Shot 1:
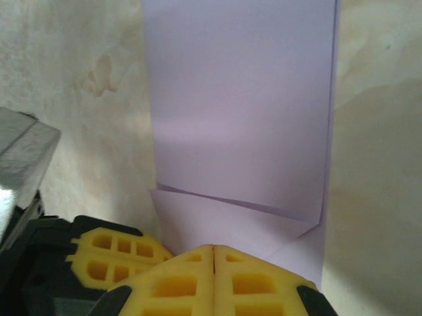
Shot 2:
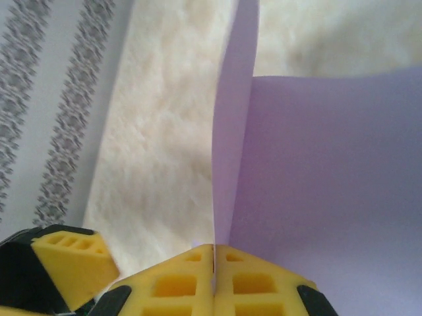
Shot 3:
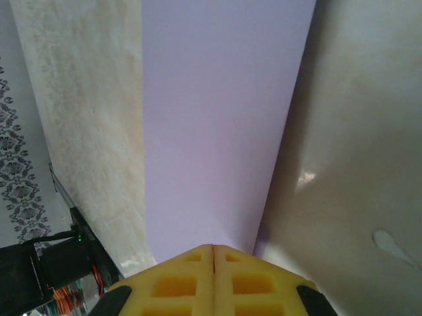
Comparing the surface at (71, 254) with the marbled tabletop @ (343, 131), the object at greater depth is the surface at (71, 254).
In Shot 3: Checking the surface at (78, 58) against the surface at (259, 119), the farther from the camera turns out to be the surface at (78, 58).
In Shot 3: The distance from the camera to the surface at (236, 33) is nine centimetres.
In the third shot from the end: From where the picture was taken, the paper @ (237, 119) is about eleven centimetres away.
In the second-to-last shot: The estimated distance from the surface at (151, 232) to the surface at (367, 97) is twenty-eight centimetres.
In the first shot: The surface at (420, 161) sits seven centimetres from the camera.
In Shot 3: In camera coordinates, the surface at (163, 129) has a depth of fourteen centimetres.
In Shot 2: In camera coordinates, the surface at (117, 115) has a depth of fifty-eight centimetres.
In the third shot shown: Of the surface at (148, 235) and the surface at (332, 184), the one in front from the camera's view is the surface at (332, 184).
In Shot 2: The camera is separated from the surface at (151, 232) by thirty-three centimetres.
